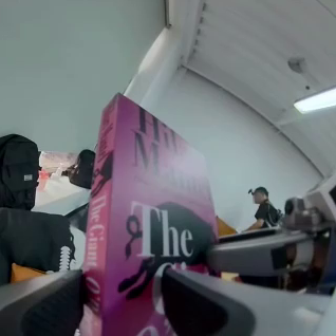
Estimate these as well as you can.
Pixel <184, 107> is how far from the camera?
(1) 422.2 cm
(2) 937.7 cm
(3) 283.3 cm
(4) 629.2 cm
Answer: (3)
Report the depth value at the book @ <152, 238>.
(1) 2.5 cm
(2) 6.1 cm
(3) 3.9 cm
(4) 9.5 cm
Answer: (4)
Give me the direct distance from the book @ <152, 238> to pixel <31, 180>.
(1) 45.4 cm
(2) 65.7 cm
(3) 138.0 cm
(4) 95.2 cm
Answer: (4)
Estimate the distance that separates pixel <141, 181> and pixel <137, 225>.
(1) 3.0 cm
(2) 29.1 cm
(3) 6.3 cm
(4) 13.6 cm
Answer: (1)
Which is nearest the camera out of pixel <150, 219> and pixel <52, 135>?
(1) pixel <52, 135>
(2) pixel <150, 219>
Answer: (2)
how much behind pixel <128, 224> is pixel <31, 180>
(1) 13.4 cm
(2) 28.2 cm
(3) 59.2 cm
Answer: (3)
